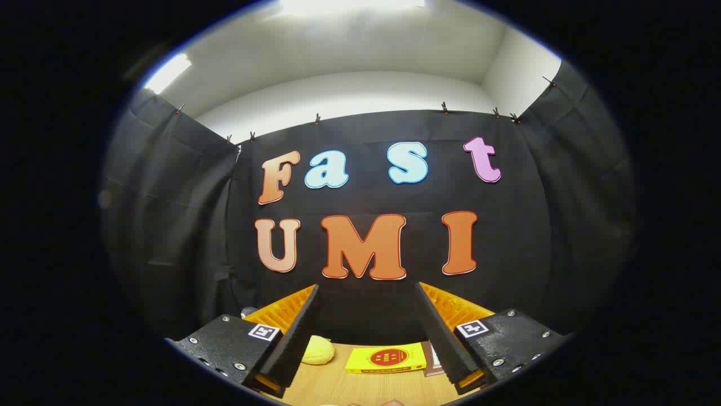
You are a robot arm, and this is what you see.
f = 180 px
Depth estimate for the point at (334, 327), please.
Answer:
It's roughly 66.7 centimeters from the lens.
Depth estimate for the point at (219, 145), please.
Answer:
It's roughly 96.8 centimeters from the lens.
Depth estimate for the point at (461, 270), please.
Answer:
It's roughly 65.0 centimeters from the lens.
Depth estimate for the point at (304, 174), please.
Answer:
It's roughly 90.5 centimeters from the lens.
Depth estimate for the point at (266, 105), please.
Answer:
It's roughly 131.4 centimeters from the lens.
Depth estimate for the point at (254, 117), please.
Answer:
It's roughly 128.9 centimeters from the lens.
